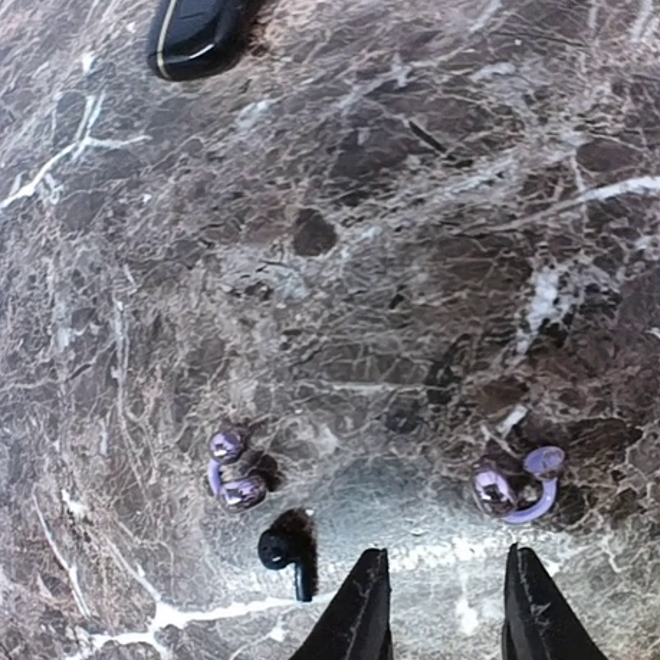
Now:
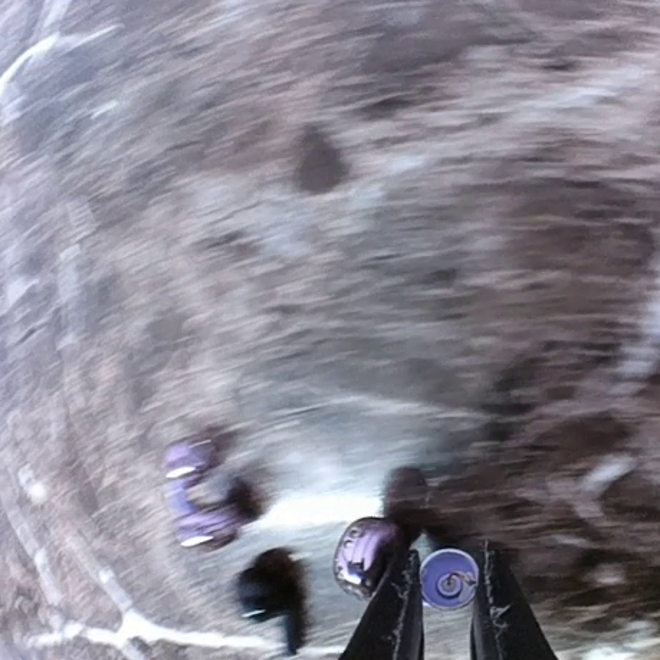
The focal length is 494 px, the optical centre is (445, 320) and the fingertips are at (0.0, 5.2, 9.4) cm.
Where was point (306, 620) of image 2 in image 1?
[317, 569]
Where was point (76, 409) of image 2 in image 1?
[128, 424]
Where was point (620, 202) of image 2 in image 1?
[500, 244]
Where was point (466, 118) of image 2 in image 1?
[403, 202]
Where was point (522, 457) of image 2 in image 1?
[460, 412]
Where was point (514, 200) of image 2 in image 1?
[435, 250]
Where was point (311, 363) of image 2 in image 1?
[312, 366]
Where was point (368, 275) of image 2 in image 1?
[347, 305]
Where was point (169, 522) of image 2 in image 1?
[207, 504]
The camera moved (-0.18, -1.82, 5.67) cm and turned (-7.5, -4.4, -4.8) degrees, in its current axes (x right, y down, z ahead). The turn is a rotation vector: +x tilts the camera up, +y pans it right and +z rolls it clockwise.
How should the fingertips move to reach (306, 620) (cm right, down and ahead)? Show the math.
In image 1: (317, 569)
Lens distortion: too large to triangulate
Depth by eye ≈ 11.5 cm
Right of the camera ≈ -3.8 cm
Down from the camera ≈ 8.3 cm
Offset = (right, down, depth) - fingertips = (-3.8, 8.3, 11.5) - (0.0, 5.2, 9.4) = (-3.8, 3.1, 2.1) cm
Is that point where the fingertips would close? no
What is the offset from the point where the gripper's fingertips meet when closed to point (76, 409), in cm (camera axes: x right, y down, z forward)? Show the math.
In image 1: (128, 424)
Lens distortion: too large to triangulate
Depth by eye ≈ 12.7 cm
Right of the camera ≈ -11.9 cm
Down from the camera ≈ 2.9 cm
Offset = (right, down, depth) - fingertips = (-11.9, 2.9, 12.7) - (0.0, 5.2, 9.4) = (-11.9, -2.3, 3.3) cm
Is that point where the fingertips would close? no
